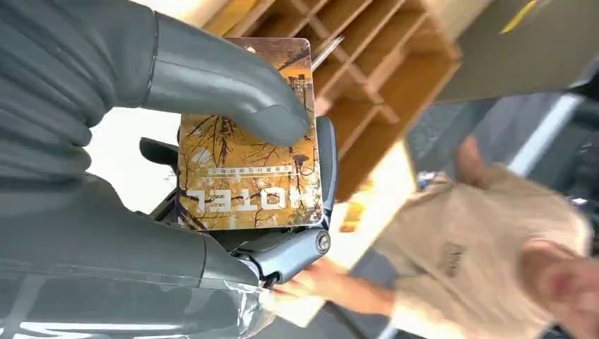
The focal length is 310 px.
Say how far the surface at (408, 187) is from the surface at (537, 84). Answer: 320 mm
Find the distance between the surface at (537, 84) and the camera. Answer: 320 mm
Need depth of the surface at (295, 312) from the camera. Answer: 547 mm
what depth is the surface at (408, 187) at Answer: 614 mm
